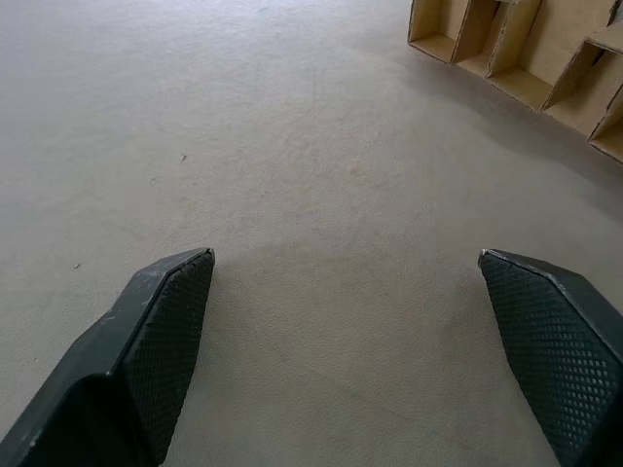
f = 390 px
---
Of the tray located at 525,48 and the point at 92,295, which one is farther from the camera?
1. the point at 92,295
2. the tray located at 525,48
2
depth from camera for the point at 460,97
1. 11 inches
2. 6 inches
2
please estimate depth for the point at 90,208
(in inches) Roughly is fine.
5 inches
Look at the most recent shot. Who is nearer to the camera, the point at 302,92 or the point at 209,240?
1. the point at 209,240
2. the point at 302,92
1
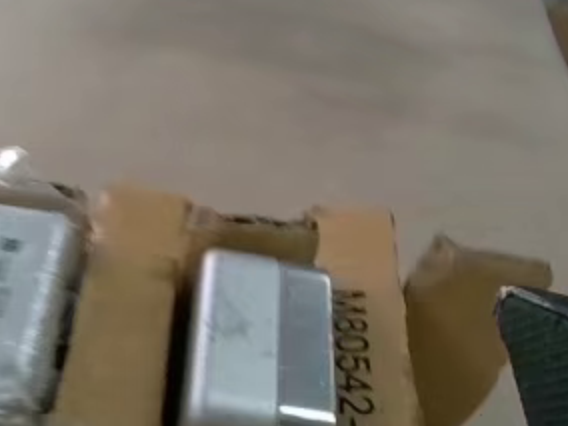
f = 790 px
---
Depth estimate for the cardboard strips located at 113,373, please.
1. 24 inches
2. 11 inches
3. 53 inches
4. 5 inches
4
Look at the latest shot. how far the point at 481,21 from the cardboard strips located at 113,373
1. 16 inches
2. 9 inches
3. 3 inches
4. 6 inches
2
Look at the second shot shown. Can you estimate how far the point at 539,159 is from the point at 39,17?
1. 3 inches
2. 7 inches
2
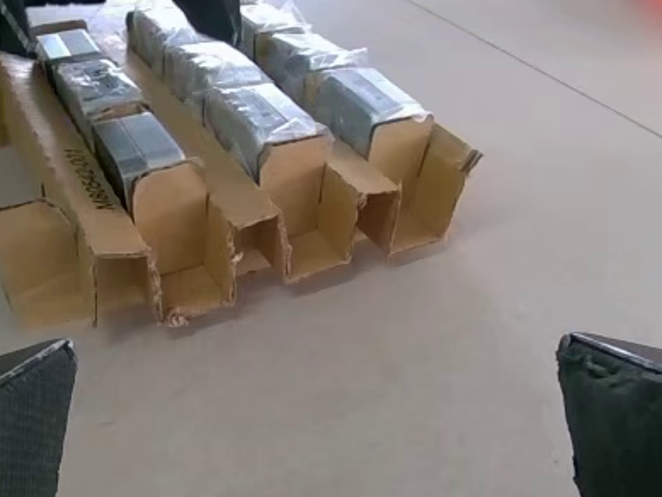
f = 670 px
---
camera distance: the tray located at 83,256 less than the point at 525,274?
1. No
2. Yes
2
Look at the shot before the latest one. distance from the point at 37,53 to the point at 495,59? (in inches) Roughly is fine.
6 inches
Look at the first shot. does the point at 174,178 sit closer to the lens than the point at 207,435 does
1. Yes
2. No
2
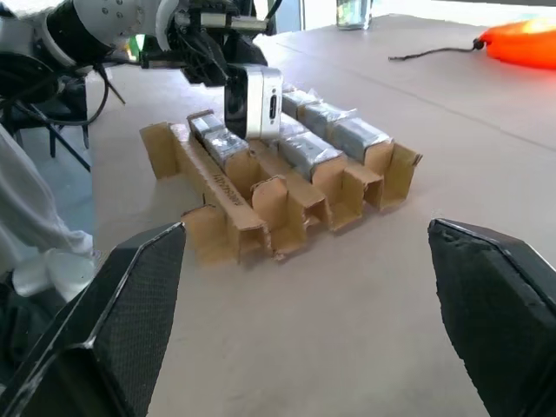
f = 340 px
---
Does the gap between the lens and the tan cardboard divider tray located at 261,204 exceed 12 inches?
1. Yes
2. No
2
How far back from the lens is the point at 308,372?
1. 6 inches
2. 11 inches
1
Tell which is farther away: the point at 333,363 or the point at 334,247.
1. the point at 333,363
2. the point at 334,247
2
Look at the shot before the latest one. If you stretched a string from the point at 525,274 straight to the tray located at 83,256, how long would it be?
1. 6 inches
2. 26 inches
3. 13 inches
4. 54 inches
1
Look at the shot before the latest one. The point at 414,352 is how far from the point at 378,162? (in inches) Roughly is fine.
3 inches
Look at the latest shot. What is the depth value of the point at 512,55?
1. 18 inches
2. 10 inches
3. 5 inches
1
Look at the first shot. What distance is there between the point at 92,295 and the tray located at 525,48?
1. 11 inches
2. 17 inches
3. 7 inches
3
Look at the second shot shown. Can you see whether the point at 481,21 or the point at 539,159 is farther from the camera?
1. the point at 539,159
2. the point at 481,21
2
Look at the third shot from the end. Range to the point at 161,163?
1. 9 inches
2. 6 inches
1
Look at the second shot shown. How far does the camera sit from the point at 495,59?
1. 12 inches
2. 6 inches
1
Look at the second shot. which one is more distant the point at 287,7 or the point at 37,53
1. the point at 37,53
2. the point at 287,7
2
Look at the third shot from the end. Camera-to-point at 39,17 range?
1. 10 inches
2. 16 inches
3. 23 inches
1
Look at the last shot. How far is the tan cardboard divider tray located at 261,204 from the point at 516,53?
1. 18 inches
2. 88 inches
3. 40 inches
1
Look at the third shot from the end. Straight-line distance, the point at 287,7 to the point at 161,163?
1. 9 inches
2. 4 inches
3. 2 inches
2
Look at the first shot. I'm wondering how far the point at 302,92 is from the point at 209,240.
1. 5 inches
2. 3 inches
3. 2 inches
2
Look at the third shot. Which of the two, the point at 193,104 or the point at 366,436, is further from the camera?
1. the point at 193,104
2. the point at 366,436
1
